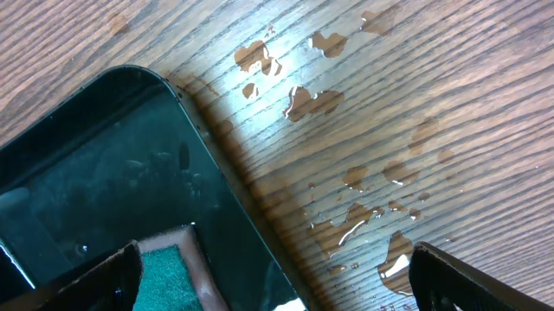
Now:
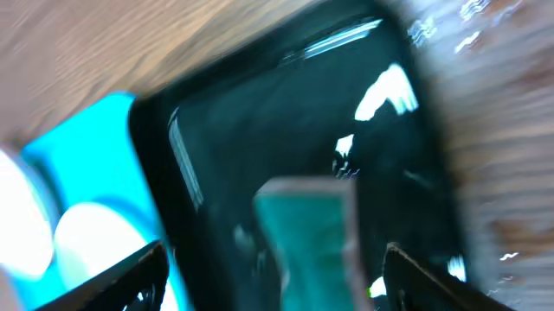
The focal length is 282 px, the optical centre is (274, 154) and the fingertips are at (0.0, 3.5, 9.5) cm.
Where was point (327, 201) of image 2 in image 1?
[169, 256]
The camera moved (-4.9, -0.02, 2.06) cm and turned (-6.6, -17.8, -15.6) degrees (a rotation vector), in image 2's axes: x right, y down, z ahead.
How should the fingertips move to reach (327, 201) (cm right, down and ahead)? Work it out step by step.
Same point in image 1: (169, 256)
Lens distortion: small
Without the rotation = (169, 256) rotated by (6.6, 17.8, 15.6) degrees = (245, 198)
Shift in x = 245 - 327 = -82 px
Pixels from centre = 245 - 274 = -29 px
Depth = (focal length · move right - pixels from centre · move ahead) / shift = (282 · (-4.9) - (-29) · 2.06) / (-82) = (-1381.8 - (-59.74)) / (-82) = -1322.06 / (-82) = 16.1 cm
Right of the camera = (x - centre x) · depth / focal length = (327 - 274) · 16.1 / 282 = 3.0 cm
Down from the camera = (y - centre y) · depth / focal length = (201 - 154) · 16.1 / 282 = 2.7 cm
Offset = (right, down, depth) - fingertips = (3.0, 2.7, 16.1) - (0.0, 3.5, 9.5) = (3.0, -0.8, 6.6) cm
Between the fingers? no
